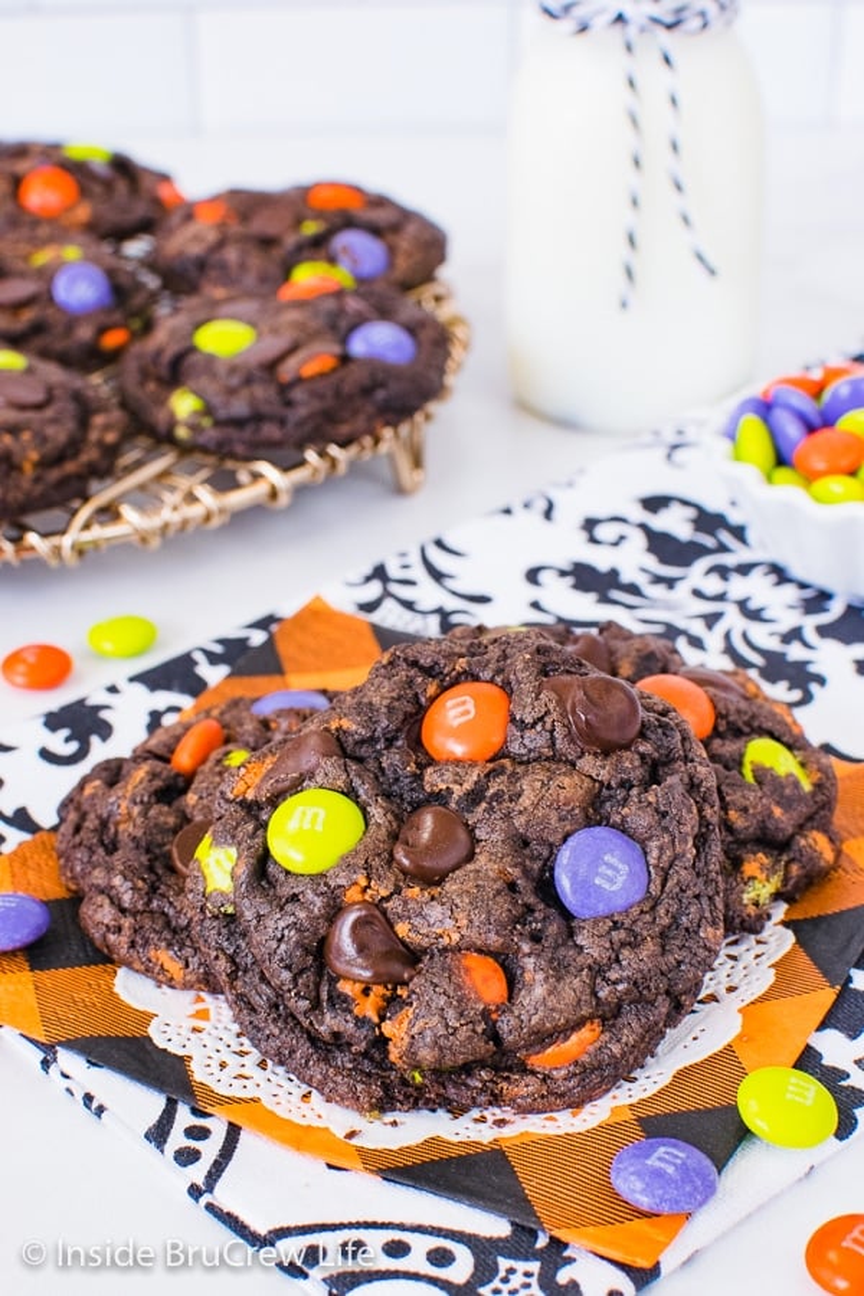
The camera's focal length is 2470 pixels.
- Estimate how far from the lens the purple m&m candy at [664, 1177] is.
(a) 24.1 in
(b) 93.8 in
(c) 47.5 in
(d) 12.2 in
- (d) 12.2 in
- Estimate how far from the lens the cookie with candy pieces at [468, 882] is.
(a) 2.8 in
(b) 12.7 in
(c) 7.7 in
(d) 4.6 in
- (b) 12.7 in
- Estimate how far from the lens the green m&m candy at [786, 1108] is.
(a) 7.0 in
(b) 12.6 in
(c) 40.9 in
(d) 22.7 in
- (b) 12.6 in
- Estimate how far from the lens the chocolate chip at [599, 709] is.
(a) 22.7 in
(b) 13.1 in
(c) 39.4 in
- (b) 13.1 in
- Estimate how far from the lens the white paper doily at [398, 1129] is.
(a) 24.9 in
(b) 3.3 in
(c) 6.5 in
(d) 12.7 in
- (d) 12.7 in
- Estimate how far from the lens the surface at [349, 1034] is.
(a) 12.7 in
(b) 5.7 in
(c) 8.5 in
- (a) 12.7 in
